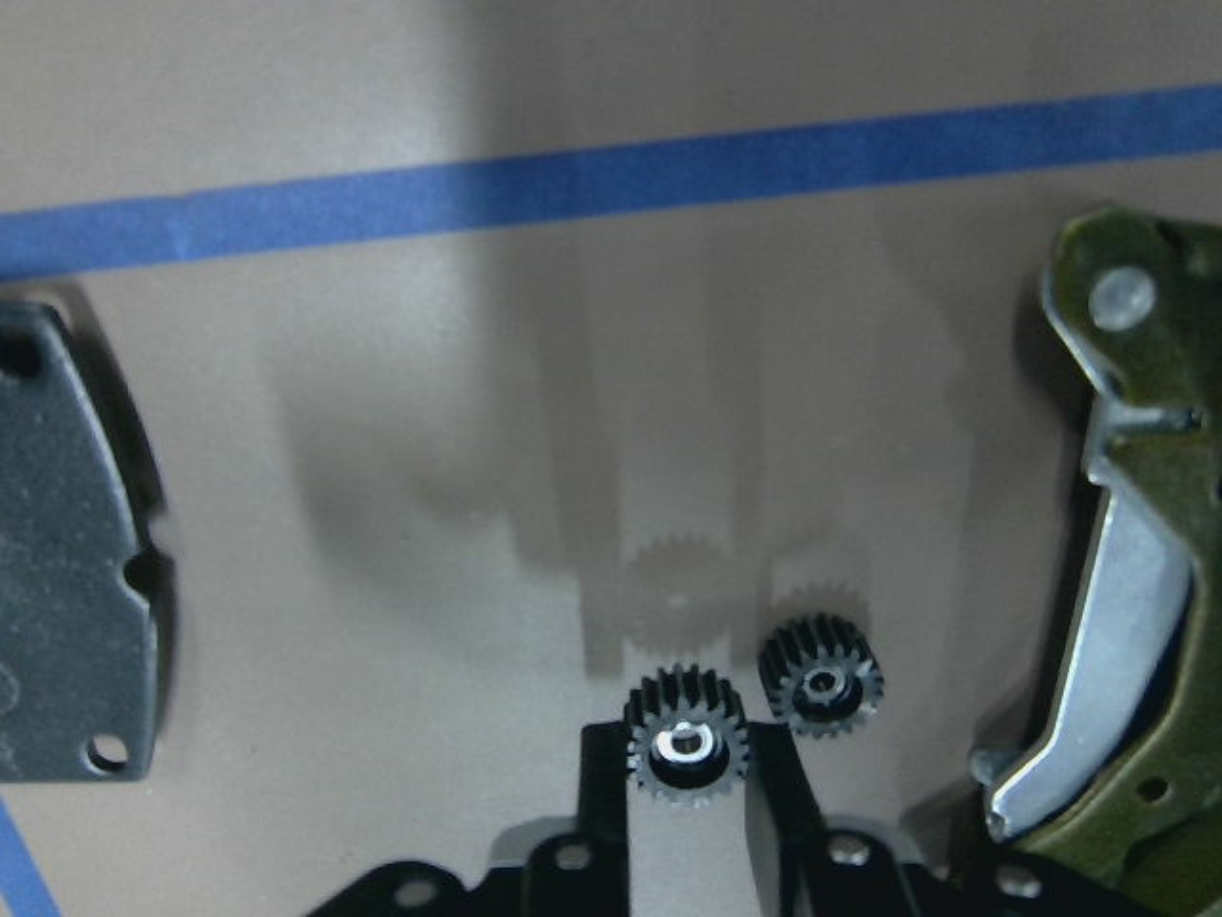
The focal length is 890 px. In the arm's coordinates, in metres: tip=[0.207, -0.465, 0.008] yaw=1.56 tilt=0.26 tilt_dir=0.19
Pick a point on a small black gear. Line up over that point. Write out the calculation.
Small black gear: at (821, 673)
Where the gripper would land: (684, 779)
Error right in the picture ≈ 0.028 m
Error up in the picture ≈ 0.013 m
Picture right, in the arm's axes = (cos(yaw), sin(yaw)) = (cos(1.56), sin(1.56)) = (0.011, 1.000)
Picture up, in the arm's axes = (-sin(yaw), cos(yaw)) = (-1.000, 0.011)
Move = error right · picture right + error up · picture up = 0.028 · (0.011, 1.000) + 0.013 · (-1.000, 0.011) = (-0.013, 0.028) m
Goal = tip + move = (0.207, -0.465) + (-0.013, 0.028) = (0.194, -0.437) m
Length of the move = √((-0.013)² + 0.028²) = 0.031 m
Lined up already (within 0.02 m)? 0.031 ≥ 0.02, so no
